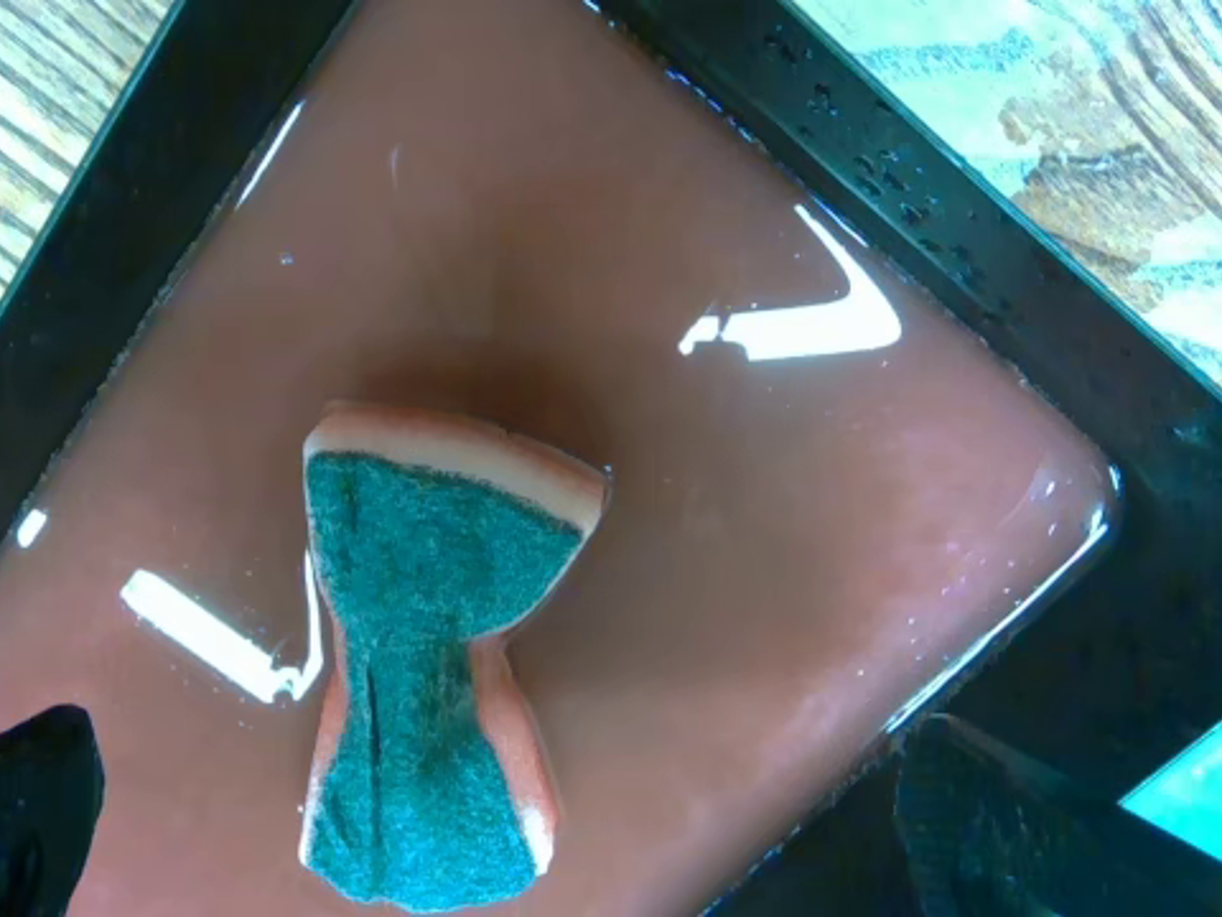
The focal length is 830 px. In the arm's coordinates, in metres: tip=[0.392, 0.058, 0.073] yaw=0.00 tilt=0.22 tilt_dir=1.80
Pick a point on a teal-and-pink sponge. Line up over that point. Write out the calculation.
Teal-and-pink sponge: at (426, 666)
Spot straight below the gripper: (512, 587)
Gap right in the image ≈ -0.016 m
Gap up in the image ≈ -0.017 m
Image right, in the arm's axes = (cos(yaw), sin(yaw)) = (cos(0.00), sin(0.00)) = (1.000, 0.000)
Image up, in the arm's axes = (-sin(yaw), cos(yaw)) = (0.000, 1.000)
Move = gap right × image right + gap up × image up = -0.016 × (1.000, 0.000) + (-0.017) × (0.000, 1.000) = (-0.016, -0.017) m
Goal = tip + move = (0.392, 0.058) + (-0.016, -0.017) = (0.376, 0.041) m
Length of the move = √((-0.016)² + (-0.017)²) = 0.023 m
Lined up to begin with (within 0.02 m)? 0.023 ≥ 0.02, so no
